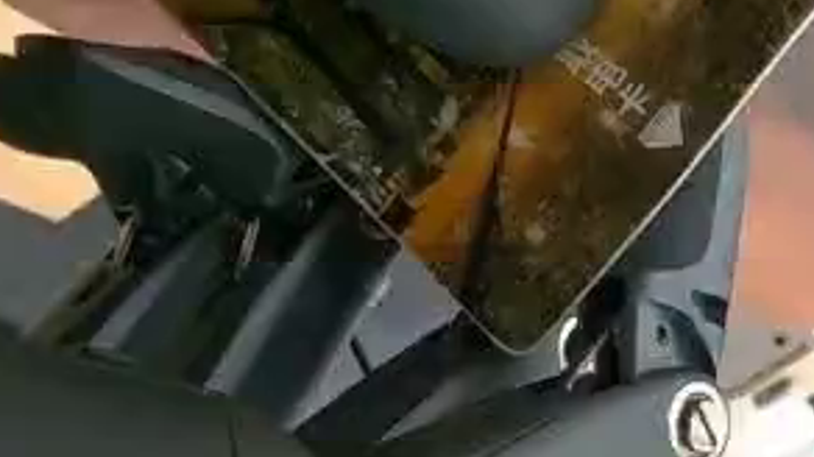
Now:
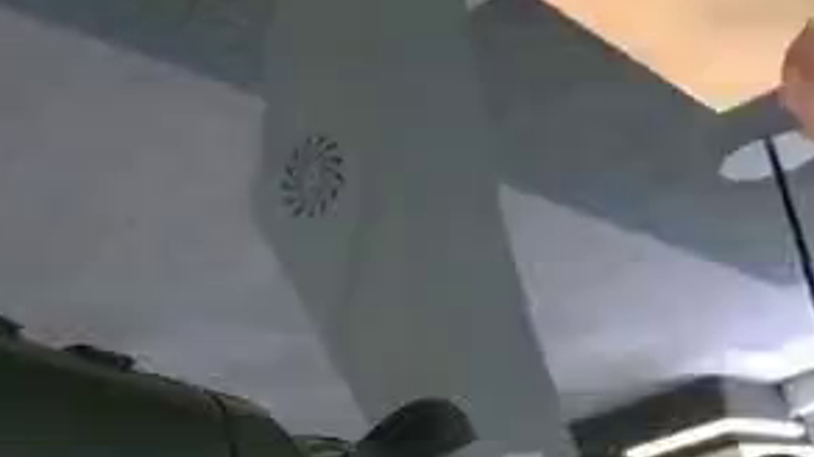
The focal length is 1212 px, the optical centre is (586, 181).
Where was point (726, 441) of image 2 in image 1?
out of view
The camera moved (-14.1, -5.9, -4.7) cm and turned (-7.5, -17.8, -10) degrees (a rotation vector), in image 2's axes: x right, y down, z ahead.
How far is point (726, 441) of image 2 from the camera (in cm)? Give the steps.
Match in image 1: out of view, so can't triangulate
Depth: about 521.7 cm
